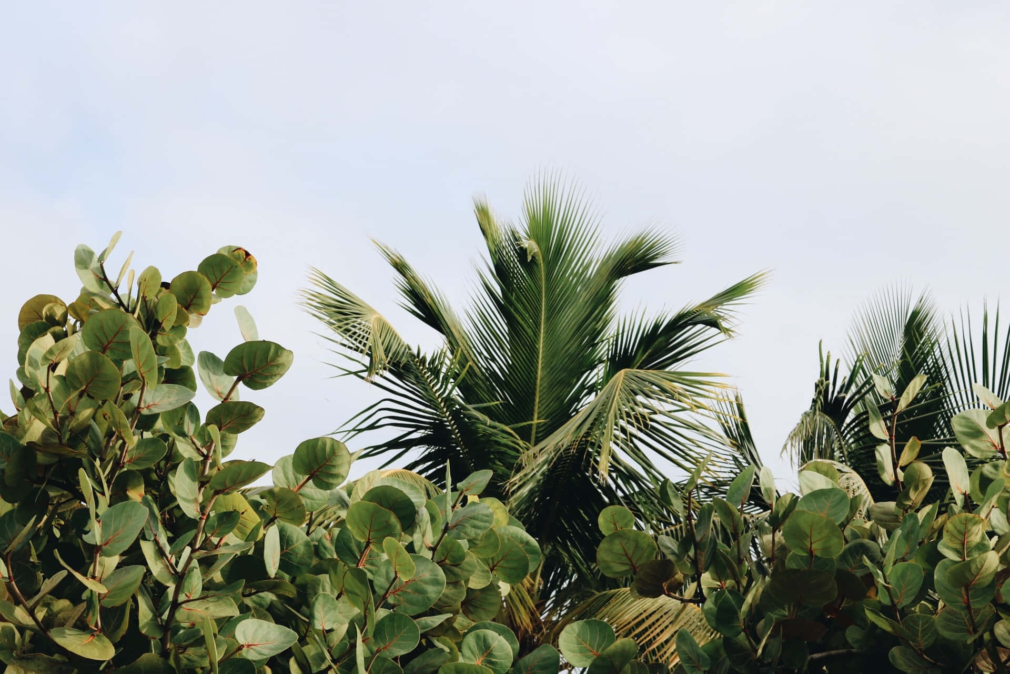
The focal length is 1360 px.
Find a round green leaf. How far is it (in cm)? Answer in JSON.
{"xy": [802, 587], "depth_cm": 345.1}
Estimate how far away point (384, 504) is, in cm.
349.6
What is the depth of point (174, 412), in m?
3.513
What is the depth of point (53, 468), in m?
3.427
